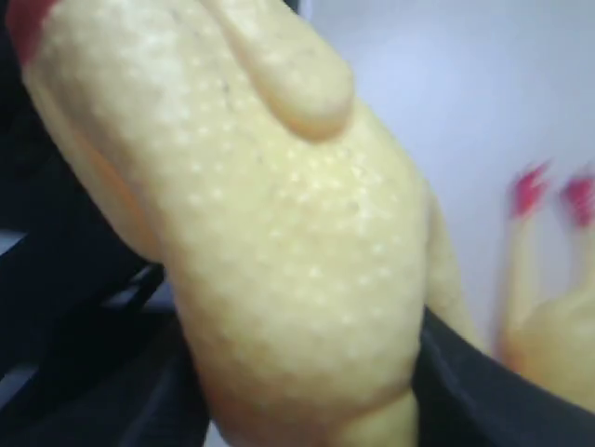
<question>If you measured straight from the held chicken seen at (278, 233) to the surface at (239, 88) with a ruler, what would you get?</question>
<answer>2.7 cm</answer>
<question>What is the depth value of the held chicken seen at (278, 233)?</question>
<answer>7.9 cm</answer>
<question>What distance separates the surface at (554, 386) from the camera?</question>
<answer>30.7 cm</answer>
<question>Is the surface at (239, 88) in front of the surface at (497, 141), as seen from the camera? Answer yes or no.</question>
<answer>yes</answer>
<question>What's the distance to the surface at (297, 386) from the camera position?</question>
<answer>7.8 cm</answer>
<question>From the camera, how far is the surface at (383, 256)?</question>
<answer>8.4 cm</answer>
